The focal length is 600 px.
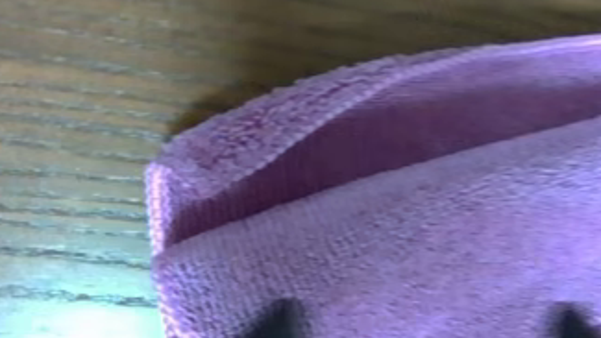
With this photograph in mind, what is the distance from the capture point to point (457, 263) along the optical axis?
0.493 feet

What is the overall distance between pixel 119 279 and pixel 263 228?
44 millimetres

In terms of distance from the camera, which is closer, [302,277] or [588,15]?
[302,277]

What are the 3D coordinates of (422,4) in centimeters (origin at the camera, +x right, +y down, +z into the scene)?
(3.3, -4.5, 16.0)

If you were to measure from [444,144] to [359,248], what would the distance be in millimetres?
38

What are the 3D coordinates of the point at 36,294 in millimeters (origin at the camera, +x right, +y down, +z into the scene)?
(-62, 30, 163)

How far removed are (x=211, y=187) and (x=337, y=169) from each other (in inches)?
1.22

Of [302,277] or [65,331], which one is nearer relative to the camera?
[302,277]

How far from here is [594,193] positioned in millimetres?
155

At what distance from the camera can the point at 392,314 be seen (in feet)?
0.489

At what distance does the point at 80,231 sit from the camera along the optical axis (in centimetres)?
16.2

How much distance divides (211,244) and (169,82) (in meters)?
0.044

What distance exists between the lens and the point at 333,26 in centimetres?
15.9

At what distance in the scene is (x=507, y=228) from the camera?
152mm

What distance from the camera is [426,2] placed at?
160 millimetres

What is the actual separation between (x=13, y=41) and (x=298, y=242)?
82 millimetres

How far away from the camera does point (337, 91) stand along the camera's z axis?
0.494ft

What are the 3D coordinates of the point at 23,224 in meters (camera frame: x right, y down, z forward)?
(-0.065, 0.013, 0.161)

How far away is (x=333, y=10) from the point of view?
0.158 metres
